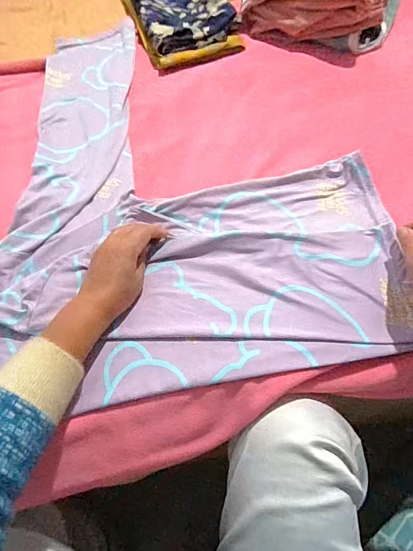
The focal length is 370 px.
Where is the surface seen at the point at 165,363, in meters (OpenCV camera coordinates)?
(-0.049, 0.104, 0.428)

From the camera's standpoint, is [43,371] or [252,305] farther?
[252,305]

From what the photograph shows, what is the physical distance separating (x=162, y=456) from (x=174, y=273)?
0.230 m

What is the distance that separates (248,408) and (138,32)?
66.8cm

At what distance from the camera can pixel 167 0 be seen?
74.4 centimetres

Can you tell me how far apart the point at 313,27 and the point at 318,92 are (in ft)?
0.403

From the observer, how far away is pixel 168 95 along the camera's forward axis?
64.0cm

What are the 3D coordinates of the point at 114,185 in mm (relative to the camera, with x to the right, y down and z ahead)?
(-136, -130, 552)

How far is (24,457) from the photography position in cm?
32.9

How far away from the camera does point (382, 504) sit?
26.52 inches

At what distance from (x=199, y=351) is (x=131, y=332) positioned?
0.086 metres

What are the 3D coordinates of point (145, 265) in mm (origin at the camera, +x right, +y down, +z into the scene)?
(-81, -12, 489)

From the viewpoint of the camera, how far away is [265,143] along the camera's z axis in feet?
1.985

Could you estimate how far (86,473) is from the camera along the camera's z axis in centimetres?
42.7

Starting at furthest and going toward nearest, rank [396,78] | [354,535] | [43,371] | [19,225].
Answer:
[396,78]
[19,225]
[354,535]
[43,371]

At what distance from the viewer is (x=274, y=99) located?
0.638m

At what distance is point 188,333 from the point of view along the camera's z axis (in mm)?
448

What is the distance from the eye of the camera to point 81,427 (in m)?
0.405

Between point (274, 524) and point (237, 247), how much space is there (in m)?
0.328

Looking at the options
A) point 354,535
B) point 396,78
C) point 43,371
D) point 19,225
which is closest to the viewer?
point 43,371

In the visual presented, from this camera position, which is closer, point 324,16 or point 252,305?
point 252,305

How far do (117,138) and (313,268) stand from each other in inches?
14.23

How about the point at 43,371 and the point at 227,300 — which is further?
the point at 227,300
